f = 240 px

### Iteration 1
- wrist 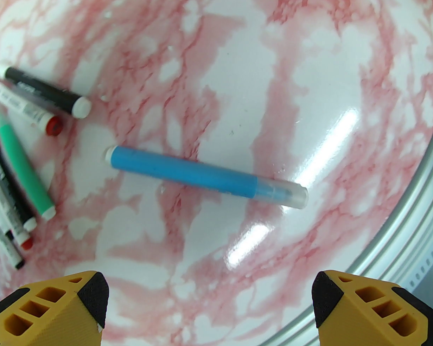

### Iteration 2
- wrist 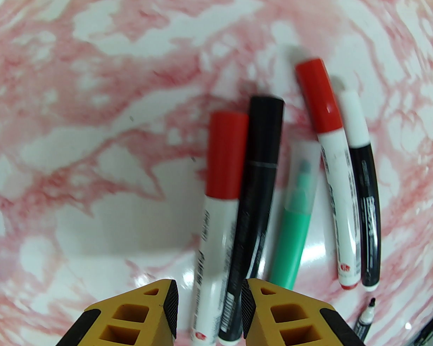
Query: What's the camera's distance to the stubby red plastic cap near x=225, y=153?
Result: ~10.0 centimetres
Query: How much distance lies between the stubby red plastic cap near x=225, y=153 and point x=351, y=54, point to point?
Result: ~10.8 centimetres
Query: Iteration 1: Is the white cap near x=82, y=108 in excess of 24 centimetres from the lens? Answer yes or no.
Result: No
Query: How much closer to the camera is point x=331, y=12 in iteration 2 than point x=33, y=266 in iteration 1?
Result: 6.2 centimetres
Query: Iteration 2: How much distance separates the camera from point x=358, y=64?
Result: ~11.9 centimetres
